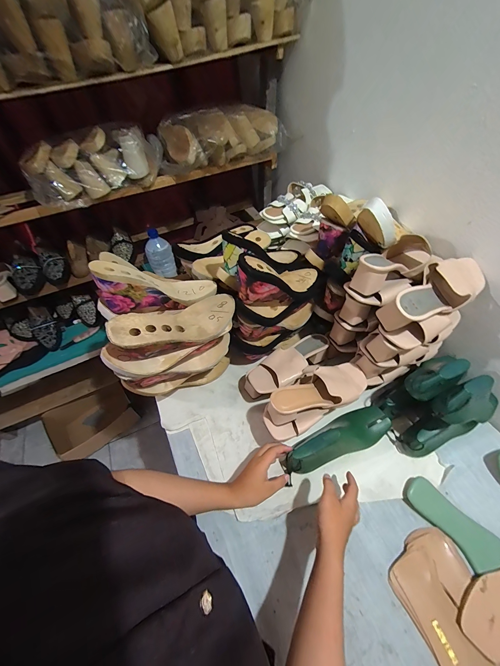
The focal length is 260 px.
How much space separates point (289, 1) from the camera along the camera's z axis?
0.597 metres

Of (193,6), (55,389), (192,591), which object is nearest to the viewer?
(192,591)

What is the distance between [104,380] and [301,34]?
4.839 feet

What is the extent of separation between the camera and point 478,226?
1.621 feet

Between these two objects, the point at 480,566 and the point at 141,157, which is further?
the point at 141,157

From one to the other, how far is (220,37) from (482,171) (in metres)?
0.622

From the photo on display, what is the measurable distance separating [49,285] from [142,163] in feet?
1.575

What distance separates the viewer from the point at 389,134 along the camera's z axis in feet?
2.069

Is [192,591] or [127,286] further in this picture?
[127,286]

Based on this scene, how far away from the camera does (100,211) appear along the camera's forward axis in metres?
0.763

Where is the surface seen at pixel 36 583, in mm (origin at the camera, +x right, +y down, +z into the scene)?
(-140, 164, 172)

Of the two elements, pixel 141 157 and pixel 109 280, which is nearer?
pixel 109 280

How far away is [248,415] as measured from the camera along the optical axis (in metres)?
0.630

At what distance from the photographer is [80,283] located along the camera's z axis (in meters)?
0.889

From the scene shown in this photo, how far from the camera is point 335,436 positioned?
51.3 centimetres

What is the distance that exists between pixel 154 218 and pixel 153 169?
0.254m

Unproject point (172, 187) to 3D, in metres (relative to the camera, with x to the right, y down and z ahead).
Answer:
(-0.245, -0.458, 0.823)

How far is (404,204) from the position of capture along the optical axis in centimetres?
60.4

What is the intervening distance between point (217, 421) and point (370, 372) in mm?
371

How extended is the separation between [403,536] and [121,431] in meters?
1.235

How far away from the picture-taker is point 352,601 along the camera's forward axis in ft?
1.428

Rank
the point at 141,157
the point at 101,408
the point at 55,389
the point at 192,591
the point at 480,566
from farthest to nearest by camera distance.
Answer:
the point at 101,408 > the point at 55,389 > the point at 141,157 > the point at 480,566 > the point at 192,591

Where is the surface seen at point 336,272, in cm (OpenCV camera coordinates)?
(21.0, -14.8, 63.6)
